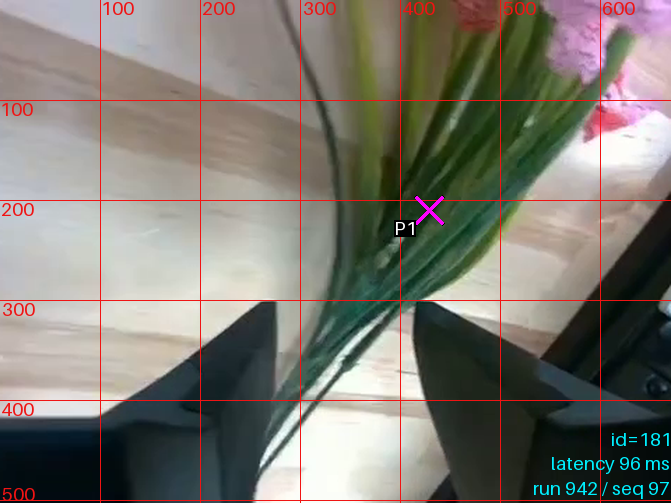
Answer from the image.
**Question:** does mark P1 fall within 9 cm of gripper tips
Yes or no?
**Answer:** Yes

